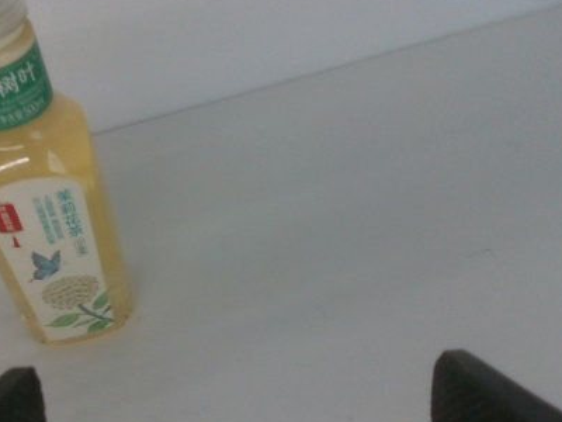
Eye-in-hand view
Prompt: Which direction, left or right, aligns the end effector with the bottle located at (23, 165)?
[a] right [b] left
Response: b

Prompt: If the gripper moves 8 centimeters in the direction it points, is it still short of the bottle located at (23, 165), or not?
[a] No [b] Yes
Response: b

